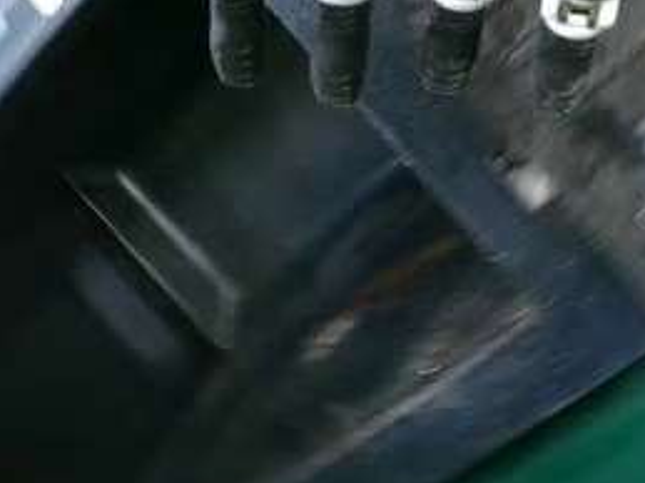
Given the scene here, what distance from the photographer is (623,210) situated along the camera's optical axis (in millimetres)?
261

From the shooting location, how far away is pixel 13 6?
0.297 m

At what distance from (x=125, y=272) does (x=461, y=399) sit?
34.7 centimetres

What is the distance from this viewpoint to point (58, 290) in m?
0.568

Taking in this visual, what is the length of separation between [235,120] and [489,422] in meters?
0.348

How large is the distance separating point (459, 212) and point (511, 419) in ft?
0.274

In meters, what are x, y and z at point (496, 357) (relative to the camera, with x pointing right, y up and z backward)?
(0.061, -0.042, -0.323)

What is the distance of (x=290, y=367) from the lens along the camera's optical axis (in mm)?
500

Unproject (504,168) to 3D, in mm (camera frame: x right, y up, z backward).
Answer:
(59, 23, -295)

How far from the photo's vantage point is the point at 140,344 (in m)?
0.591

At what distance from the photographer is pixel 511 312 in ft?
1.070

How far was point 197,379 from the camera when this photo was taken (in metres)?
0.600

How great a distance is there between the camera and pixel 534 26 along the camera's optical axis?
0.244m

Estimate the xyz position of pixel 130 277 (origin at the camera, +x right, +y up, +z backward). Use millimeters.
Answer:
(-131, -26, -621)

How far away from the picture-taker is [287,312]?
2.001 feet

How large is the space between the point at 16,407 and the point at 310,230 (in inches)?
9.70

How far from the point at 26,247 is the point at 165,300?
109 millimetres
